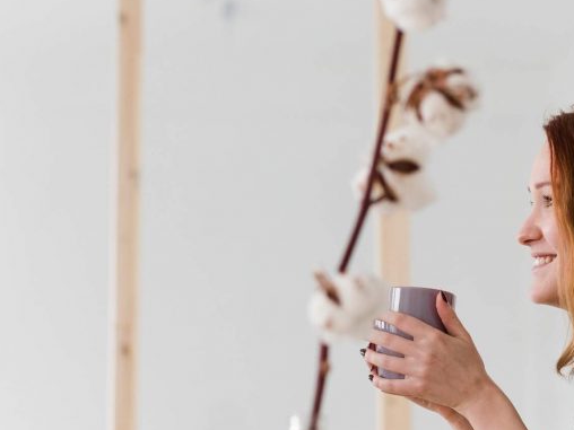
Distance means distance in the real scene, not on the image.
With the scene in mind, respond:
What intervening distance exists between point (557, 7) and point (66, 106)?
185cm

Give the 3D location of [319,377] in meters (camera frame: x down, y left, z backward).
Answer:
(0.10, -0.02, -0.79)

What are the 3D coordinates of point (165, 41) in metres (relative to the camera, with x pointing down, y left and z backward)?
(-0.57, 0.40, -4.18)

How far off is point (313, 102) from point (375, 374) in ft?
8.80

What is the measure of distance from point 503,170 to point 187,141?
40.3 inches

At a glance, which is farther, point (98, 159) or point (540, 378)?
point (98, 159)

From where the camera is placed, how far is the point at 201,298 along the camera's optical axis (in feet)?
13.2

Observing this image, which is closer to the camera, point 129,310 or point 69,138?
point 129,310

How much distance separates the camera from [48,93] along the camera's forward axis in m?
4.92

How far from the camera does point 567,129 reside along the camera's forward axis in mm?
1725

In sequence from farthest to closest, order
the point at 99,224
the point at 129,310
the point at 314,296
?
the point at 99,224 → the point at 129,310 → the point at 314,296

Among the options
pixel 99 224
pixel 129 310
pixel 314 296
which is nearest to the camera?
pixel 314 296

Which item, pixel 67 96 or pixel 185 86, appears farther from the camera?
pixel 67 96

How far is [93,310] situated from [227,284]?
2.35 ft

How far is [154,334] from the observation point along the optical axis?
400 centimetres

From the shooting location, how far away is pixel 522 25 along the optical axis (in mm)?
4339

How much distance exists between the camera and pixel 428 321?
1.53 metres

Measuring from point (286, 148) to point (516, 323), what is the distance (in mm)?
921

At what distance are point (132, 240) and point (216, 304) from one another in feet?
1.10

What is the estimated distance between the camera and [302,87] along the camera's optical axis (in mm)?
4189

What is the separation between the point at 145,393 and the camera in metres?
3.96

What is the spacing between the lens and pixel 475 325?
161 inches

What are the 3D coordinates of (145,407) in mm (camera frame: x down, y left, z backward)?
(601, 441, -3946)
